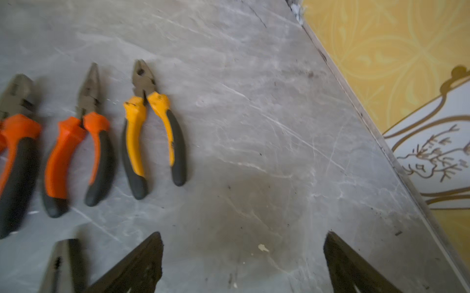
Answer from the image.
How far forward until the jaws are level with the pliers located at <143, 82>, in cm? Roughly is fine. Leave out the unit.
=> 15
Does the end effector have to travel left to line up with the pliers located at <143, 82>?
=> yes
